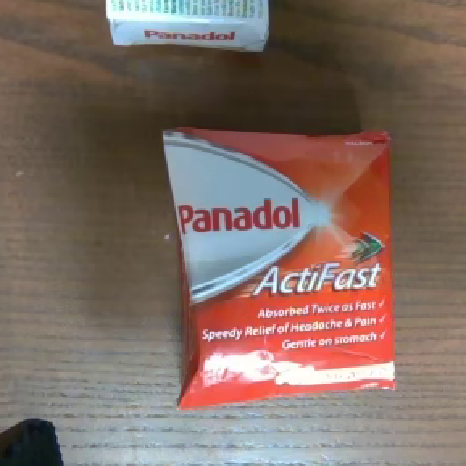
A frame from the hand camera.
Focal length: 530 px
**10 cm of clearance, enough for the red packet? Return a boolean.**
true

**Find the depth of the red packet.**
approximately 15.5 cm

